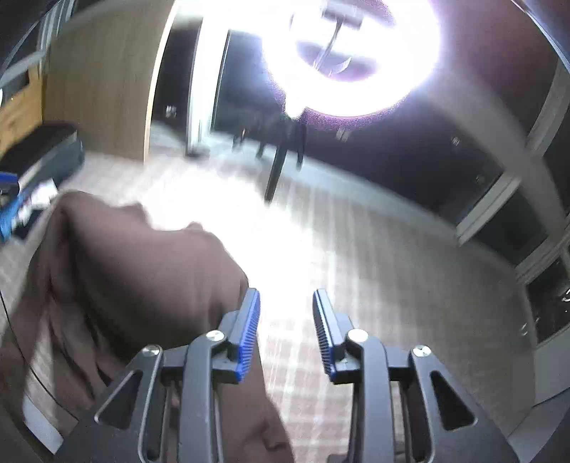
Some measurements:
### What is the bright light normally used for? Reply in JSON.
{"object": "ring light", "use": "lighting up a scene or subject"}

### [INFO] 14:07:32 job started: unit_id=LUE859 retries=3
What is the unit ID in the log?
LUE859

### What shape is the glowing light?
A round ring

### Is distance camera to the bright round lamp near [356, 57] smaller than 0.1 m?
no

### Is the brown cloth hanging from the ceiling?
No, the brown cloth is lying on the surface below.

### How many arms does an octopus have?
An octopus has eight arms.

